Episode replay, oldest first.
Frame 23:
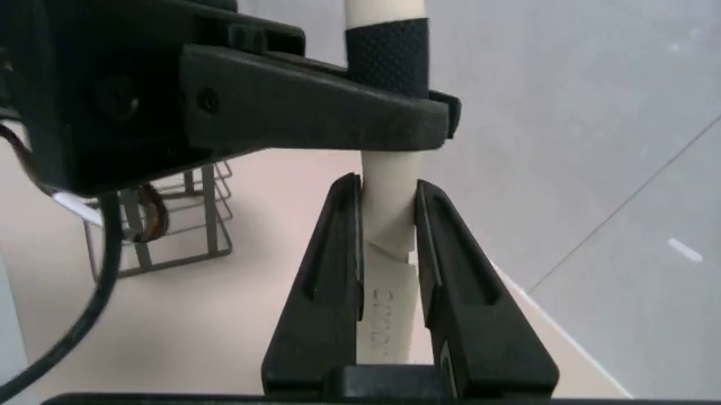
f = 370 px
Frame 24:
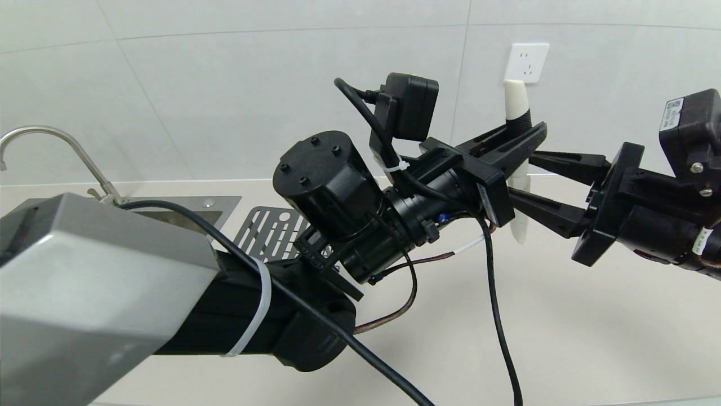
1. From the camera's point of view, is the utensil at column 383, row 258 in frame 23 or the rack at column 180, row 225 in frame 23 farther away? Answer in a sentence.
The rack is further away.
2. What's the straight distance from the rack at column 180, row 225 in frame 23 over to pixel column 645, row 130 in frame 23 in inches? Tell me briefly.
Looks like 22.3 inches.
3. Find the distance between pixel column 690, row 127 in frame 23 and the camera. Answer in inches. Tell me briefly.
Depth: 15.5 inches.
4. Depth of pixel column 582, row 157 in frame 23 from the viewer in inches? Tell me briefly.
About 18.7 inches.
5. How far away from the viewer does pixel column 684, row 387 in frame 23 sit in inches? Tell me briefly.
17.7 inches, roughly.
